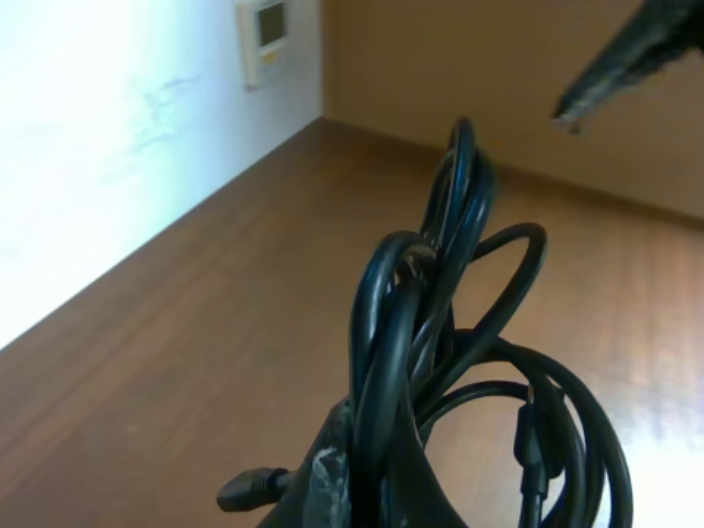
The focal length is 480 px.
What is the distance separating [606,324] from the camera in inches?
23.11

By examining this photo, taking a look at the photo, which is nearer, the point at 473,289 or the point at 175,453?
the point at 175,453

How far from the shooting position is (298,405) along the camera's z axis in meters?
0.494

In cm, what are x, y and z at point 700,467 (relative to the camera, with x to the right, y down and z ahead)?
(34.4, 20.0, 44.7)

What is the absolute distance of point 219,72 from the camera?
0.704m

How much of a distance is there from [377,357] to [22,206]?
0.551m

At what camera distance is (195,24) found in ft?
2.090

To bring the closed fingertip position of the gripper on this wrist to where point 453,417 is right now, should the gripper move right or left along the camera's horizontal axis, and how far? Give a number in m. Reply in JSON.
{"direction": "right", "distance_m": 0.102}

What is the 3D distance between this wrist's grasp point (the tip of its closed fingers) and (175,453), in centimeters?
42.2

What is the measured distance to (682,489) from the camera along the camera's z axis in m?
0.431

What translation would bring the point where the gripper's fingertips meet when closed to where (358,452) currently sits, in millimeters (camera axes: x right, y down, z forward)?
(-3, -4, -19)

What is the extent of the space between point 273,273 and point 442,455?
31.9cm

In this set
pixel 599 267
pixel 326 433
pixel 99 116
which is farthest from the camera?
pixel 599 267

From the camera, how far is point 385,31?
865 millimetres

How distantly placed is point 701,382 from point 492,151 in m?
0.525

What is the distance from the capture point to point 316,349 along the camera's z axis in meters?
0.550

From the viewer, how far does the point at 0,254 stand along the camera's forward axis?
0.506 m

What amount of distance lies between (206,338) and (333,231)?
252mm

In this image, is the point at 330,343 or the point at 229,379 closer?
the point at 229,379

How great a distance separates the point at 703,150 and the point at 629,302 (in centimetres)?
31.5

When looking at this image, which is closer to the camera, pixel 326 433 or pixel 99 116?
pixel 326 433

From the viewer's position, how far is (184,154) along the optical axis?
2.278 feet

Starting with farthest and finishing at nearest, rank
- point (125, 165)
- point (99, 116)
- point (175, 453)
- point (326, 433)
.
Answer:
point (125, 165), point (99, 116), point (175, 453), point (326, 433)

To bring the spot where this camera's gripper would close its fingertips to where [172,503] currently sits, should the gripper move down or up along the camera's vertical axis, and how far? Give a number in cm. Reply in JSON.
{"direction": "down", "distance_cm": 17.5}

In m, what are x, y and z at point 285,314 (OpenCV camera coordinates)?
(-0.081, 0.062, 0.588)

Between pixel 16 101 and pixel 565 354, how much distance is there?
0.639m

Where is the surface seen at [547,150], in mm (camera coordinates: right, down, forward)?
(353, -205, 840)
